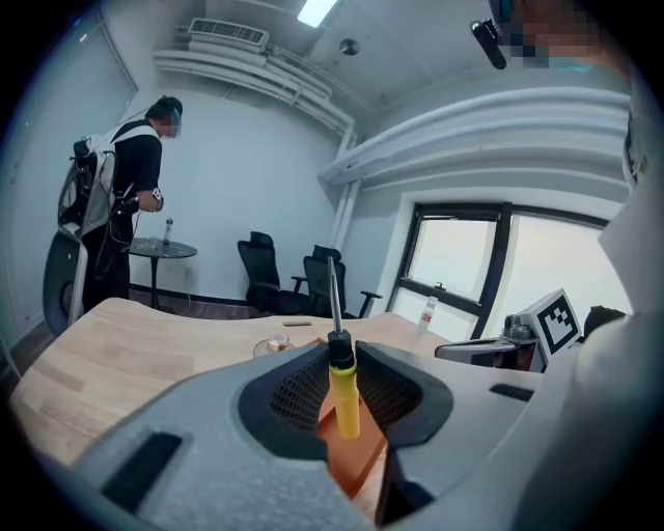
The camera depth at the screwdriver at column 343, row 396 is 9 cm.
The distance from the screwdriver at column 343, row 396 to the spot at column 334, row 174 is 221 cm.
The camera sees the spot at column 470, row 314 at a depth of 101 cm.
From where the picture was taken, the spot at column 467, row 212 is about 110 cm away.
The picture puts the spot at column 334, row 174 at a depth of 188 cm.
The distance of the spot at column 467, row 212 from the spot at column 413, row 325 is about 112 cm.
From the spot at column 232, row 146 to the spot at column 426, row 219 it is 233 cm.
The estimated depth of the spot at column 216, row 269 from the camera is 160 cm.
